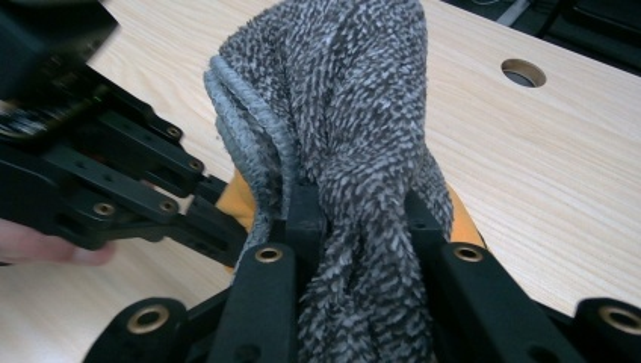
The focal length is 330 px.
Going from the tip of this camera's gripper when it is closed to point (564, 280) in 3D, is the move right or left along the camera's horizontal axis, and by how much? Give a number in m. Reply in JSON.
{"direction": "right", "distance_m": 0.167}

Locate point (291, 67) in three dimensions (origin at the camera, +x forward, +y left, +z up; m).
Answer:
(0.096, 0.008, 0.033)

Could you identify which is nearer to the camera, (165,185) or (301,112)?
(301,112)

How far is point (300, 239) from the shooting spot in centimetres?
7.5

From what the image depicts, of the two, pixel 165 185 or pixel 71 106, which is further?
pixel 165 185

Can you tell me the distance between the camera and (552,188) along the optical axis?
0.919 feet

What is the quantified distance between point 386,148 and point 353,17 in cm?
4.5

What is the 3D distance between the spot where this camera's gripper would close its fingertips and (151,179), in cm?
10.0

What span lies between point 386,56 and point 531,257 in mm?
224

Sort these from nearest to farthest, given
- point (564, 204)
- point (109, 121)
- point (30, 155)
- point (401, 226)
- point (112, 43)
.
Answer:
point (401, 226)
point (30, 155)
point (109, 121)
point (564, 204)
point (112, 43)

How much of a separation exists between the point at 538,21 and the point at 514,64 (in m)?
1.59

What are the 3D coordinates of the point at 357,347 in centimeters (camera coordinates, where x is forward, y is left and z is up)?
(6.4, -0.7, -3.3)

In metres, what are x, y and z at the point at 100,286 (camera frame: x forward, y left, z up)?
(0.206, 0.139, -0.067)

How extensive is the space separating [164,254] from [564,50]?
0.49 metres

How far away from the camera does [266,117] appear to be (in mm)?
92

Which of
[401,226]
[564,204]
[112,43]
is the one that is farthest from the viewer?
[112,43]

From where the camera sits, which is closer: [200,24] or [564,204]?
[564,204]

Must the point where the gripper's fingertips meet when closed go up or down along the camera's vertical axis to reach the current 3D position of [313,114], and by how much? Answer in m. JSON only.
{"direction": "up", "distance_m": 0.025}

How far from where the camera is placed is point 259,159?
9.1 centimetres

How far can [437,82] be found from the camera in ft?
1.13

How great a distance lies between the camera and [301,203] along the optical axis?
0.267ft

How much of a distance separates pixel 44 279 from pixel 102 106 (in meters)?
0.14

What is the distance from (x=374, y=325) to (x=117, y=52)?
1.232ft

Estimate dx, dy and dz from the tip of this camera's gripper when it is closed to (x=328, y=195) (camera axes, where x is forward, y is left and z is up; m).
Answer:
(-0.036, 0.007, 0.003)

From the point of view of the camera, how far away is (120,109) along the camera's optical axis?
15.2cm

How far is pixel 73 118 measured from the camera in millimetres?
132

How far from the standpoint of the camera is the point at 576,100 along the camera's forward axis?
350 millimetres
